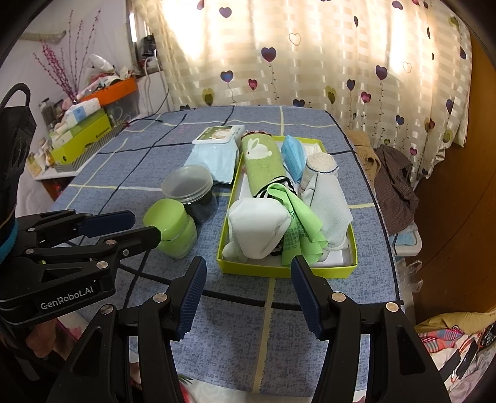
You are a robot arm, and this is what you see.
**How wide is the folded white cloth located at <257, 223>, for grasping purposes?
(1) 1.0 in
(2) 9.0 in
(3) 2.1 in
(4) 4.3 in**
(3) 2.1 in

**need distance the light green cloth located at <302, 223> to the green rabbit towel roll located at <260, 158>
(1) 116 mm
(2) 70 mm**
(1) 116 mm

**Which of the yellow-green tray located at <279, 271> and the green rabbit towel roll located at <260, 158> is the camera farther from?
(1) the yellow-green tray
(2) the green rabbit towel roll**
(2) the green rabbit towel roll

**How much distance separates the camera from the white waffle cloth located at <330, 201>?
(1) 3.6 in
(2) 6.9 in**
(2) 6.9 in

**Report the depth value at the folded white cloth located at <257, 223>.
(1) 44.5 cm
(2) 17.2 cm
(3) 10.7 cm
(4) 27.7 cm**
(2) 17.2 cm

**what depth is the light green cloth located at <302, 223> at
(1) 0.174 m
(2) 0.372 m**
(1) 0.174 m

